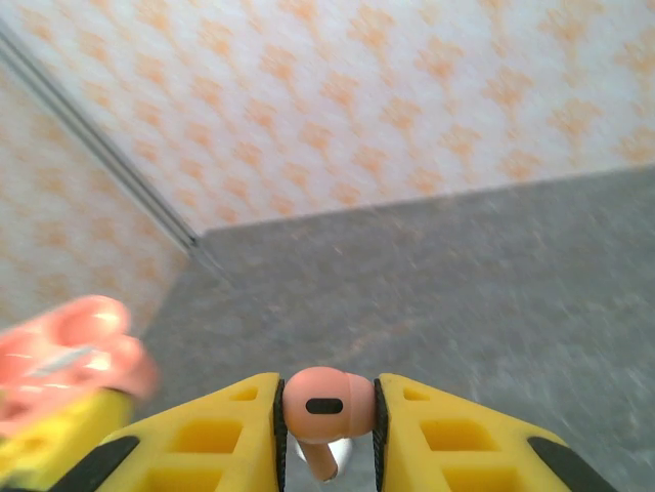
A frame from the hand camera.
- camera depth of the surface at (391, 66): 52.7cm
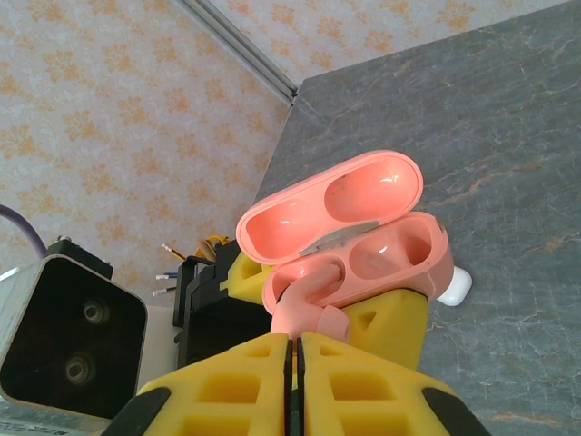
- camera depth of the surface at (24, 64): 54.9cm
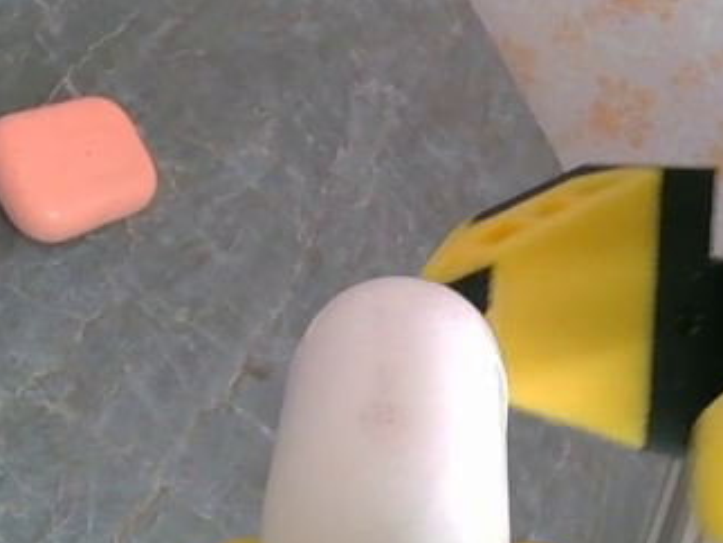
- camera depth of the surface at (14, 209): 28.5cm
